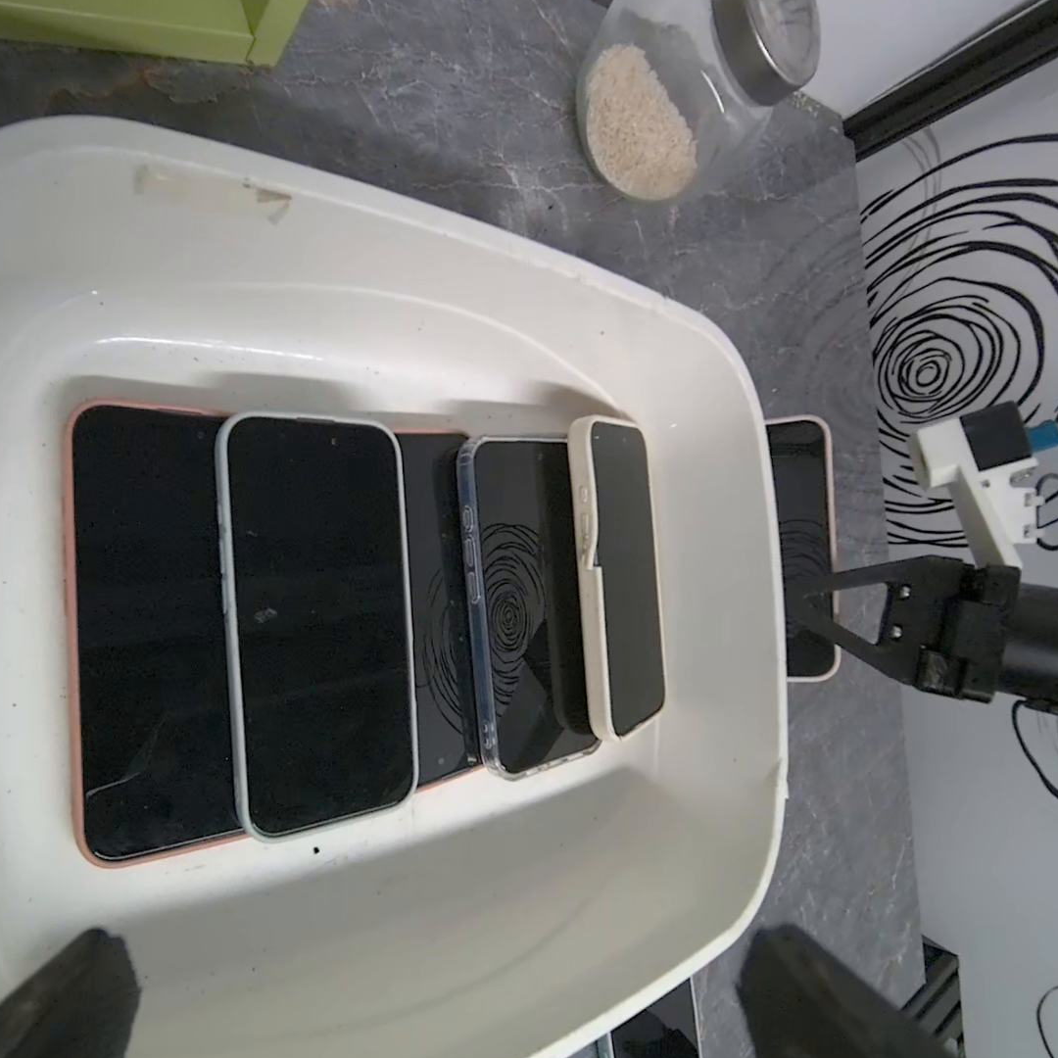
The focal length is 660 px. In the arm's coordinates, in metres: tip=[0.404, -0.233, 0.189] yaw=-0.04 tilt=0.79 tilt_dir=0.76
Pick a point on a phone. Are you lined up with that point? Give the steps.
Phone: pixel (314, 533)
Where the gripper would land if it went straight down: (169, 769)
Error right in the picture ≈ 0.049 m
Error up in the picture ≈ 0.079 m
Picture right, in the arm's axes = (cos(yaw), sin(yaw)) = (cos(-0.04), sin(-0.04)) = (0.999, -0.040)
Picture up, in the arm's axes = (-sin(yaw), cos(yaw)) = (0.040, 0.999)
Move = error right * picture right + error up * picture up = 0.049 * (0.999, -0.040) + 0.079 * (0.040, 0.999) = (0.052, 0.077) m
Target = tip + move = (0.404, -0.233) + (0.052, 0.077) = (0.456, -0.156) m
Distance to move = sqrt(0.052^2 + 0.077^2) = 0.093 m
Lined up (within 0.02 m)? 0.093 >= 0.02, so no
